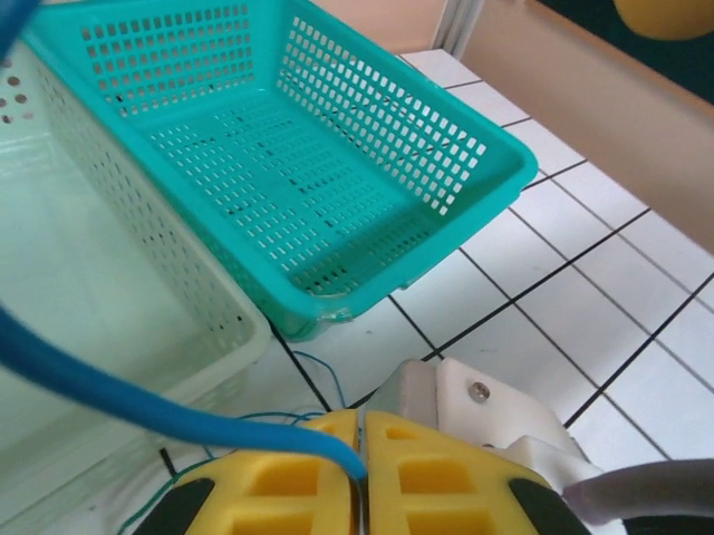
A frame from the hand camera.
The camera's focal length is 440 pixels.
Input: Please indicate whether the robot's gripper is to the left or right of the white basket @ (142, 303) in the image.
Output: right
Input: Assume the gripper stays where it is. Does the teal basket @ (330, 173) need to move right to align with it? Return a boolean.
Output: true
Input: Will moving the gripper forward by 0.15 metres overshoot the teal basket @ (330, 173) at the fingertips? Return a boolean.
Output: false
Input: which way does the white basket @ (142, 303) move in the image to get to the teal basket @ (330, 173), up or down?
Output: up
Input: If the gripper moves 0.5 metres forward, will its fingertips overshoot the white basket @ (142, 303)? Return a boolean.
Output: true
